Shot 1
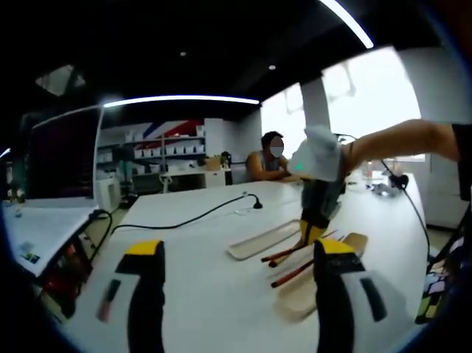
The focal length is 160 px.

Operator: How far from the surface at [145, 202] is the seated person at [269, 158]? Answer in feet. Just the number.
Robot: 3.6
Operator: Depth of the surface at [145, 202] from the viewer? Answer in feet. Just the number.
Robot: 2.4
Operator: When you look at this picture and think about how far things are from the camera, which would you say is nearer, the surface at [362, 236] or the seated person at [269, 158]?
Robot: surface at [362, 236]
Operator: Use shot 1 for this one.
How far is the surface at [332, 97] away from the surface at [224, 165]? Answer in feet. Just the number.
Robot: 8.5
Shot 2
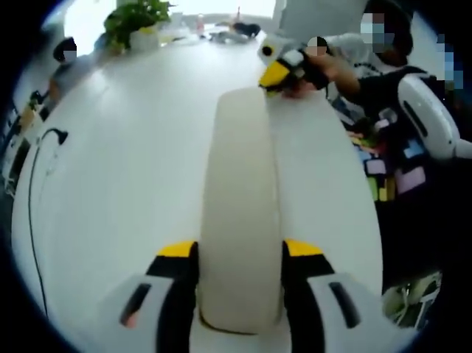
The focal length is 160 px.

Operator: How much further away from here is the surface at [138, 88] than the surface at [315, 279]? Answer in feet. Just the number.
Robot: 0.6
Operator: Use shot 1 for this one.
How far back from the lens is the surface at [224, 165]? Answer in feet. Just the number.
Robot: 10.6
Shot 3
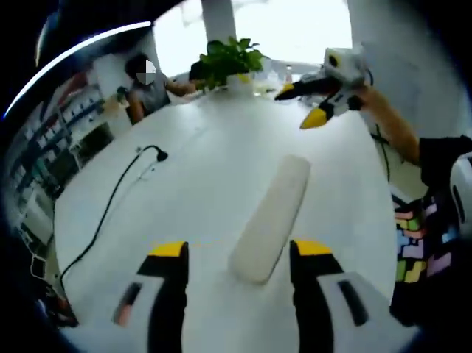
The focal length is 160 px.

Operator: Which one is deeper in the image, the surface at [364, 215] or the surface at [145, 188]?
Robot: surface at [145, 188]
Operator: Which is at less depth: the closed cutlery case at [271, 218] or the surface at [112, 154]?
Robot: closed cutlery case at [271, 218]
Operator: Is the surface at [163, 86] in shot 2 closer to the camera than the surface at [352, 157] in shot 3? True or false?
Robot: True
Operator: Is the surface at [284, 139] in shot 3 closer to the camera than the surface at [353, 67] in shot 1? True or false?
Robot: True
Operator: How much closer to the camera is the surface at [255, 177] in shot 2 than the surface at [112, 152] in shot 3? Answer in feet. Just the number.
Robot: 1.4
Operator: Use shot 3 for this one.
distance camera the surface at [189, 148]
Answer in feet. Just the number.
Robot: 1.4
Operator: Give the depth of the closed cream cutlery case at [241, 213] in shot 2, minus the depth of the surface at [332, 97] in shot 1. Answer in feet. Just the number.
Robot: -7.0
